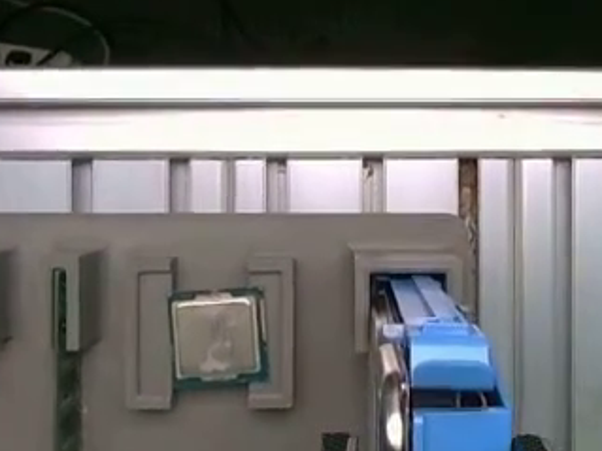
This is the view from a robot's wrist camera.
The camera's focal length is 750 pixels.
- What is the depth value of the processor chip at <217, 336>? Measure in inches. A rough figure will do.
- Maybe 12 in.
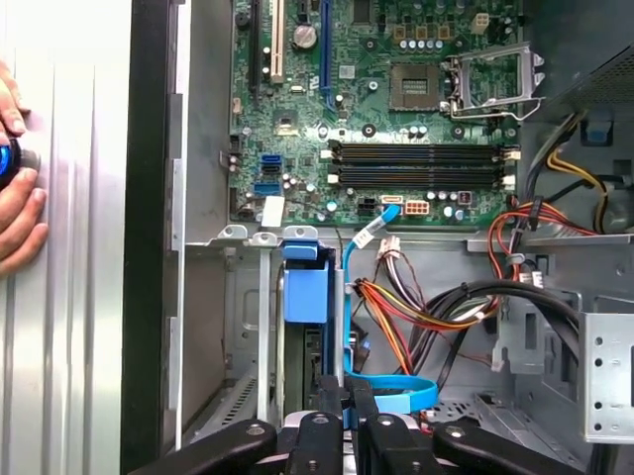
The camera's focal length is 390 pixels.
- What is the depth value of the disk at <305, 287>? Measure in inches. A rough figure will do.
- Maybe 8 in.
